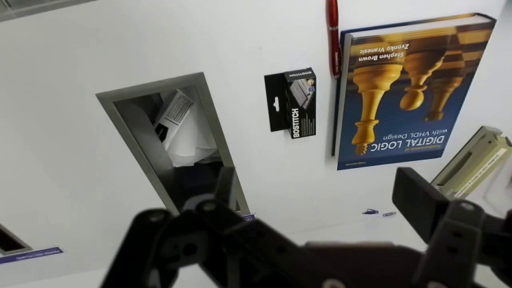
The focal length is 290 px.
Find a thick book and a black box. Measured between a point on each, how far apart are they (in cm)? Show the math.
Thick book: pixel (411, 60), depth ~ 40.5 cm
Black box: pixel (290, 86), depth ~ 43.2 cm
Offset across the image ~ 16.6 cm
Depth offset = 43.2 - 40.5 = 2.7 cm
Distance = sqrt(offset across the image**2 + depth offset**2) = sqrt(16.6**2 + 2.7**2) = 16.8 cm
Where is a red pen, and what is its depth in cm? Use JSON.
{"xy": [335, 57], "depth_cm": 43.0}
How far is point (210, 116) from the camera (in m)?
0.473
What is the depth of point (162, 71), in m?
0.421
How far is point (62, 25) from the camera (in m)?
0.369
